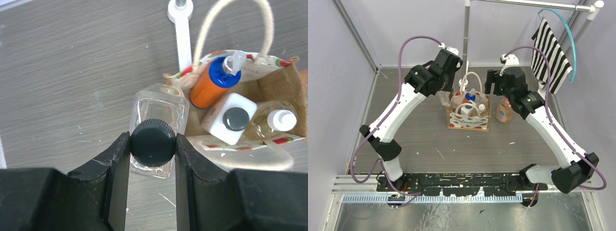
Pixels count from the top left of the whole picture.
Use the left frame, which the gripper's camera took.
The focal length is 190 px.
**Question:** Find the distance between the bag at 284,91 and the camera.
(A) 0.12 m
(B) 0.34 m
(C) 0.24 m
(D) 0.17 m
**Answer:** (B)

**Question:** is the spot at 227,21 further away than 0.3 m from cam
(A) No
(B) Yes
**Answer:** (B)

**Question:** Could you estimate how far the spot at 200,80 is from the camera?
(A) 0.37 m
(B) 0.17 m
(C) 0.81 m
(D) 0.08 m
**Answer:** (A)

